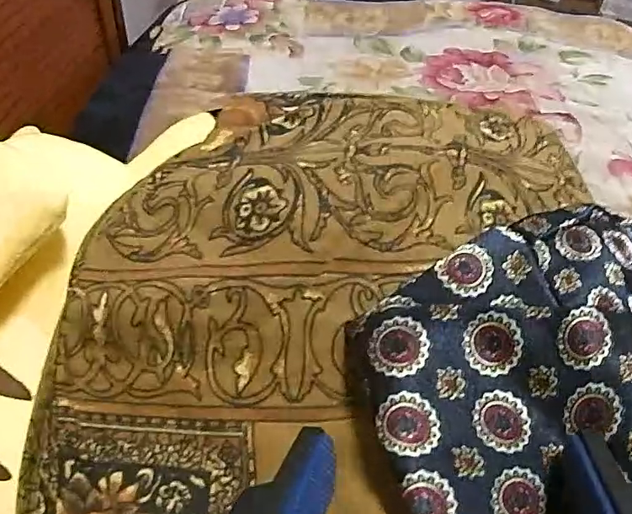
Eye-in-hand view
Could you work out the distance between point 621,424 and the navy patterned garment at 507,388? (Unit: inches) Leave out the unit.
1.1
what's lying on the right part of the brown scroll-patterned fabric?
a navy cloth with red and white medallions
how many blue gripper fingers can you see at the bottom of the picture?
two
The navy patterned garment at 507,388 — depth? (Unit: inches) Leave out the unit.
4.1
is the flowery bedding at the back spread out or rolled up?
spread out
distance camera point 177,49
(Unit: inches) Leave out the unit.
35.6
